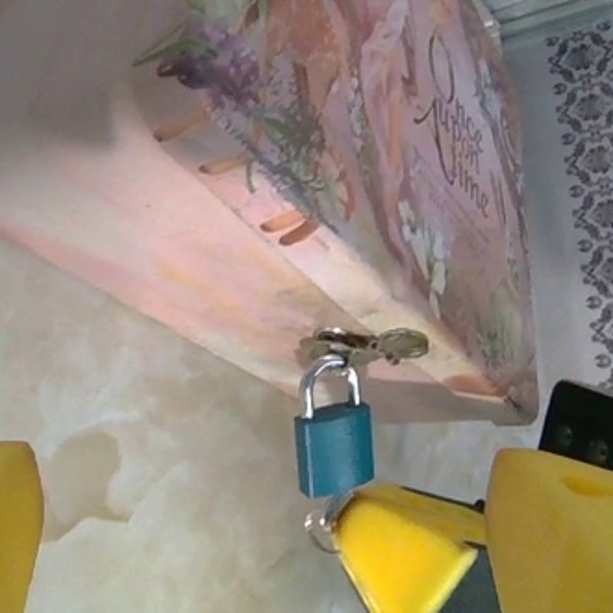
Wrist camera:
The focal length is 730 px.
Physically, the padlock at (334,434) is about 4.2 cm in length.
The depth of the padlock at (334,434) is 22.1 cm.
